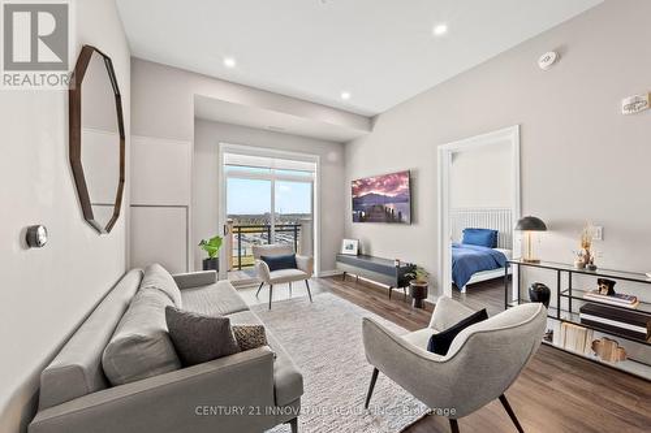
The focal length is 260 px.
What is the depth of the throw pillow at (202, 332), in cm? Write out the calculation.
Opposite edges: (168, 334), (234, 334)
True size ≈ 29.9 cm
Apparent size = 234 - 168 = 66 px
Depth = focal length × true size / apparent size = 260 × 29.9 / 66 = 117.8 cm
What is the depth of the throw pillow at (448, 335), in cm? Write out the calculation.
Opposite edges: (432, 353), (484, 308)
True size ≈ 36.3 cm
Apparent size = √((484 - 432)² + (353 - 308)²) = 69 px
Depth = focal length × true size / apparent size = 260 × 36.3 / 69 = 136.8 cm
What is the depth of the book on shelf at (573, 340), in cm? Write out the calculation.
Opposite edges: (559, 334), (591, 342)
True size ≈ 28.4 cm
Apparent size = √((591 - 559)² + (342 - 334)²) = 33 px
Depth = focal length × true size / apparent size = 260 × 28.4 / 33 = 223.8 cm
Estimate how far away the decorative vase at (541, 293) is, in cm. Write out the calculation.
Opposite edges: (545, 284), (545, 307)
True size ≈ 21.3 cm
Apparent size = 307 - 284 = 23 px
Depth = focal length × true size / apparent size = 260 × 21.3 / 23 = 240.8 cm
